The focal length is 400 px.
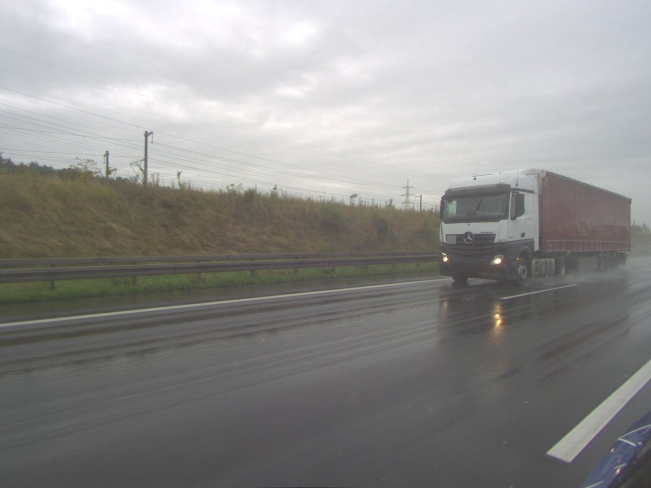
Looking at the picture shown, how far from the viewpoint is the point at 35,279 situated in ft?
31.1

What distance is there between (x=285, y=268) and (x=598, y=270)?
43.8 feet

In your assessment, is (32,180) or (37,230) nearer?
(37,230)

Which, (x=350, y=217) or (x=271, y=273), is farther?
(x=350, y=217)

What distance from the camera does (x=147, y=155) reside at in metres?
34.2

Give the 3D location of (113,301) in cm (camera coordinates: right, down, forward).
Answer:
(-575, 151, 1070)

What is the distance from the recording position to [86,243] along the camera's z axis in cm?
1374

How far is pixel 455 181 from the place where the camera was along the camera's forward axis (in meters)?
14.7

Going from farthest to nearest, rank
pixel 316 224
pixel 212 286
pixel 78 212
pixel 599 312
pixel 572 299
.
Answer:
pixel 316 224 > pixel 78 212 > pixel 212 286 > pixel 572 299 > pixel 599 312

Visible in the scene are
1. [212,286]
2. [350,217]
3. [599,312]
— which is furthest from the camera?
[350,217]

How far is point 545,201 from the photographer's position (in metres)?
14.9

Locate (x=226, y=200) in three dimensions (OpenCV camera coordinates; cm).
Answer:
(-544, -227, 2178)

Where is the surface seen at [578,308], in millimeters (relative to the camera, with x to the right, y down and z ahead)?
(5475, 1355, 9038)

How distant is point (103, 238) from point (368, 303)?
35.1ft

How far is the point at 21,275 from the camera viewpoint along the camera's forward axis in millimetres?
9300

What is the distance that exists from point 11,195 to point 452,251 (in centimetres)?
1615

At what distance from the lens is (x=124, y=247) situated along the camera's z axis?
14.7 meters

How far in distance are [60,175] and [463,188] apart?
17310 millimetres

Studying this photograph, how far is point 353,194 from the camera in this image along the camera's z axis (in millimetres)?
29558

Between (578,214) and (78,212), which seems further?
(578,214)

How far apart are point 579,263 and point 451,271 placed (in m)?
6.52

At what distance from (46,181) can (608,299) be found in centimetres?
2028

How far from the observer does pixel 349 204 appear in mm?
28598
